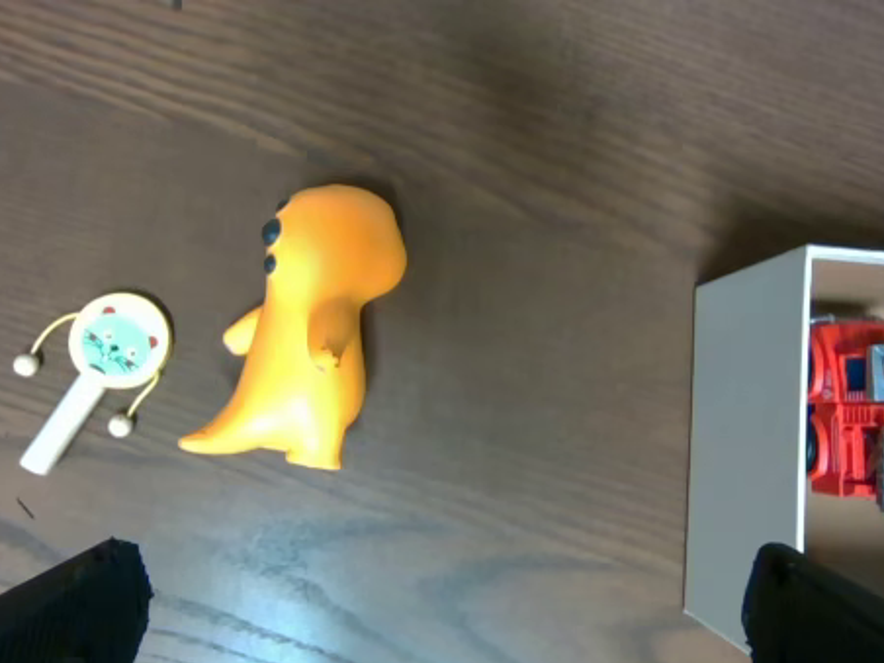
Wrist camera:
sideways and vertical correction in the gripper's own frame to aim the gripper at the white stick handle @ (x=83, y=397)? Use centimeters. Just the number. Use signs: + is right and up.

[-18.4, -9.3]

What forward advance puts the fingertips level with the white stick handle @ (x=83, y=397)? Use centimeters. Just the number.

21.2

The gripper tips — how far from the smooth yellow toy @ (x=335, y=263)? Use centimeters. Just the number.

21.7

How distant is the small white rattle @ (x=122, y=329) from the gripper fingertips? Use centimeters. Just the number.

29.4

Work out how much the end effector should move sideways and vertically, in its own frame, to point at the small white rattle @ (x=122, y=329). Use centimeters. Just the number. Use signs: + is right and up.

[-16.6, -6.4]

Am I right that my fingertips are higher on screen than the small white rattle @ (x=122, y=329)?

no

